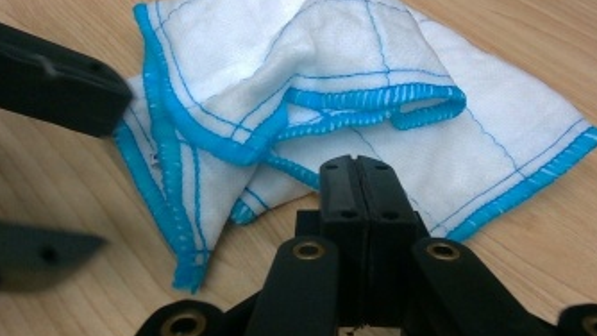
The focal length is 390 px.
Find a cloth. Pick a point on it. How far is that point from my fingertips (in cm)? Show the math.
Where the fingertips would meet: pixel (344, 195), depth: about 11.2 cm
Cloth: pixel (297, 75), depth: about 14.1 cm
Ahead = object depth - fingertip depth = 14.1 - 11.2 = 2.9 cm
Right of the fingertips: about -1.5 cm
Down from the fingertips: about -4.2 cm
Distance = sqrt(ahead^2 + right^2 + down^2) = sqrt(2.9^2 + (-1.5)^2 + (-4.2)^2) = 5.3 cm
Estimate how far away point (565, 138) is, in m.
0.149
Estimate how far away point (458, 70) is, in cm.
16.6
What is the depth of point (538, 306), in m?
0.133
